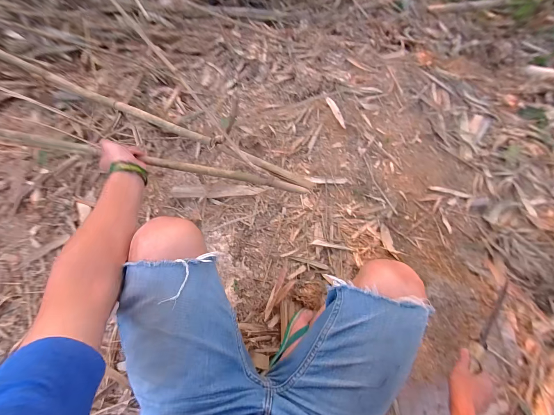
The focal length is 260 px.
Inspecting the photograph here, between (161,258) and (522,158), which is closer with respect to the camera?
(161,258)

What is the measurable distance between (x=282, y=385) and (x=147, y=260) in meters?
0.324

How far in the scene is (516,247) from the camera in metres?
0.920

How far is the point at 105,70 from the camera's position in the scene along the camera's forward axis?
1087 mm

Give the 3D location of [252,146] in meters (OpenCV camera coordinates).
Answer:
(-0.086, -0.216, 0.914)

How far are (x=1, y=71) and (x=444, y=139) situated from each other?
185.8 centimetres

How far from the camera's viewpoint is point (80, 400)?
221mm

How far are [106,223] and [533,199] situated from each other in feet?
4.752

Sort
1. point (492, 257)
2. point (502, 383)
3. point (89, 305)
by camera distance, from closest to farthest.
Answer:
point (89, 305)
point (502, 383)
point (492, 257)

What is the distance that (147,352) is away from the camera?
0.353 m

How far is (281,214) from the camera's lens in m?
0.842

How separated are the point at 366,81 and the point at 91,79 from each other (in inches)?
46.78

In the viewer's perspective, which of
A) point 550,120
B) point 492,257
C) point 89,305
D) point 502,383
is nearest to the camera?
point 89,305

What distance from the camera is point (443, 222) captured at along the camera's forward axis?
93.0cm

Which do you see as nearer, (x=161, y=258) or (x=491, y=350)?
(x=161, y=258)

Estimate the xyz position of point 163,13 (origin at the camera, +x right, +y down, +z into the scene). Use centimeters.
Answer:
(-63.8, -108.7, 144.6)

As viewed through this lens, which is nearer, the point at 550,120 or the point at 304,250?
the point at 304,250

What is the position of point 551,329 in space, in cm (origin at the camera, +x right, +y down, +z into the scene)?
(80.7, 36.1, 76.1)

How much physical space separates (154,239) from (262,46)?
3.942 feet

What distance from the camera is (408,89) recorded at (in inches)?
49.40

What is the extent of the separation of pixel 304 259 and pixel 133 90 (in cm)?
93.3

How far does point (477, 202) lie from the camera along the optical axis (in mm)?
974

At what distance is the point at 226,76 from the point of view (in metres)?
1.144
